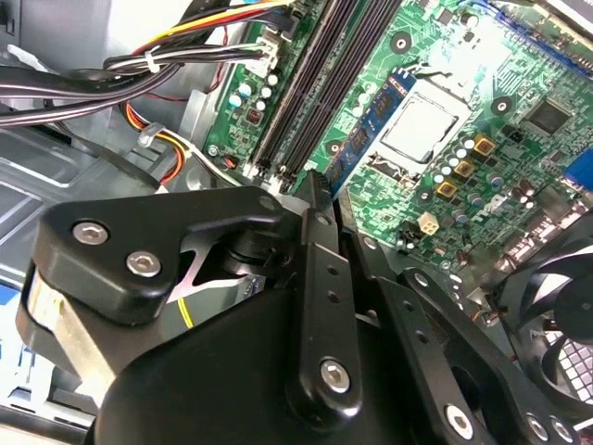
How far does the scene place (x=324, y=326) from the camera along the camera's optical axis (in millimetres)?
74

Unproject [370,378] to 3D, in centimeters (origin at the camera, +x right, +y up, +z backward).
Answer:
(1.6, -3.3, -7.6)

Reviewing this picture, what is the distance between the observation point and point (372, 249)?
0.414ft

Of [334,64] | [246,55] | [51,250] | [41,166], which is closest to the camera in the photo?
[51,250]

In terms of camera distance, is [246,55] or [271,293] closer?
[271,293]

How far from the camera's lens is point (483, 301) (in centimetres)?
27.9

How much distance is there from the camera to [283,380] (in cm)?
6.8

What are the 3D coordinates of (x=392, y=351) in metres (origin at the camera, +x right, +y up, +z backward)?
(0.022, -0.030, -0.083)

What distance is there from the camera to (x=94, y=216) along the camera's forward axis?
7.8 cm

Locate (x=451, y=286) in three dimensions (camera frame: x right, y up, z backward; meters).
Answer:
(0.131, -0.056, -0.306)

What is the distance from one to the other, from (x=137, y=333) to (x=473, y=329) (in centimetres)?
9.2

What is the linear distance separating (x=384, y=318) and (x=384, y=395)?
2.1 centimetres

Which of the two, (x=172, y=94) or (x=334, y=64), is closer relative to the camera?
(x=334, y=64)

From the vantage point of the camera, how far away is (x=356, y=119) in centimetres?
24.0

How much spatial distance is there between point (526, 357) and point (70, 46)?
0.348m

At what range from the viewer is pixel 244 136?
0.832ft

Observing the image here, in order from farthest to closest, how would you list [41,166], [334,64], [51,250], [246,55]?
1. [41,166]
2. [334,64]
3. [246,55]
4. [51,250]

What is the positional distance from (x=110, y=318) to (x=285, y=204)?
77 mm

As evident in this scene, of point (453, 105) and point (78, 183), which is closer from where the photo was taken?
point (78, 183)

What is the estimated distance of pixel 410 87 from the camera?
13.3 cm

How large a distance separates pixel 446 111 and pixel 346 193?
0.373ft

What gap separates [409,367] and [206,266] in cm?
6.3

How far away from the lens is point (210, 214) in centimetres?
9.8
